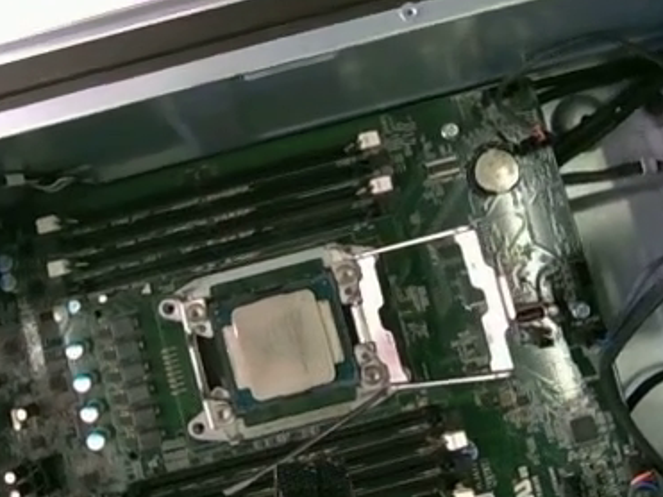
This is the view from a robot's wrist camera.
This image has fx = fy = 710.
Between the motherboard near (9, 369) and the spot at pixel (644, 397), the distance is 296 millimetres.
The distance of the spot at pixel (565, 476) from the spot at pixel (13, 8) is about 349 millimetres.
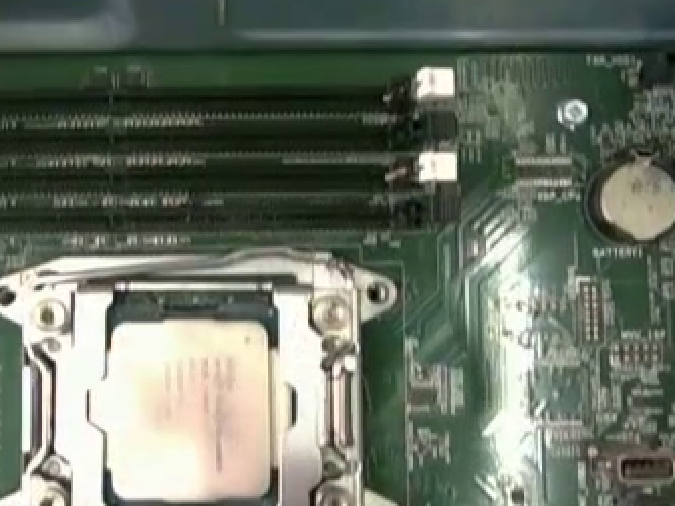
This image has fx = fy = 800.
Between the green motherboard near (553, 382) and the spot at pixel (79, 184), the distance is 130 millimetres.
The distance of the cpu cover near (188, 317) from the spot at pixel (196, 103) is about 55 millimetres.
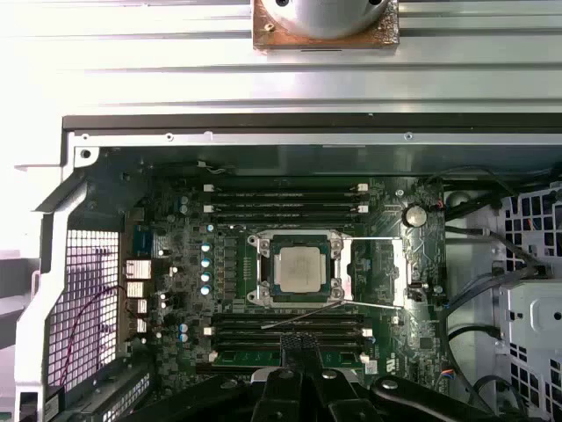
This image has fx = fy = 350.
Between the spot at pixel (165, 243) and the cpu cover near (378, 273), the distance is 210 millimetres.
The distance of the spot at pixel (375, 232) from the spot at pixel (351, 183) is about 53 millimetres.
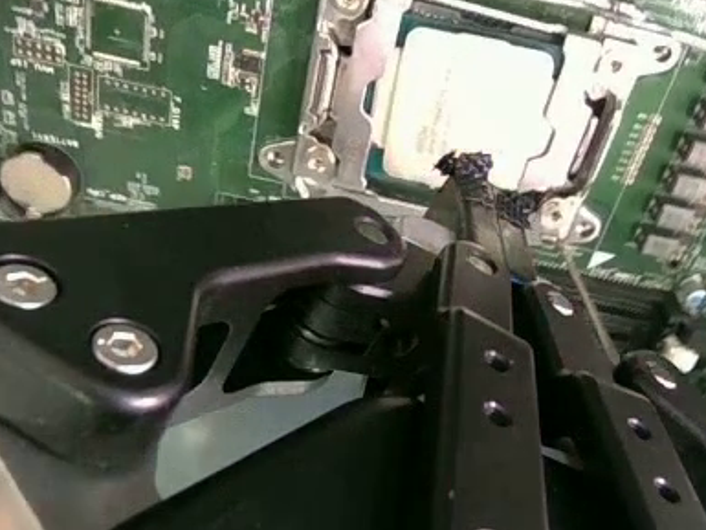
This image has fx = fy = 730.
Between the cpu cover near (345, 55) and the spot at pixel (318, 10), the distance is 13 millimetres.
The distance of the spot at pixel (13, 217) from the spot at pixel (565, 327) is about 184 millimetres.
